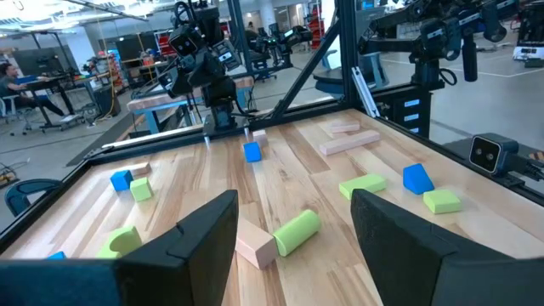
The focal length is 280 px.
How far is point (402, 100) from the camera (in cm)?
78.2
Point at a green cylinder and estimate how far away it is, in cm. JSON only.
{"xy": [296, 233], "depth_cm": 31.9}
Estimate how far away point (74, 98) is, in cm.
470.0
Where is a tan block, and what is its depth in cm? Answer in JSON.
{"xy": [254, 243], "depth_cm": 30.6}
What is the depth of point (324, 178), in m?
0.46
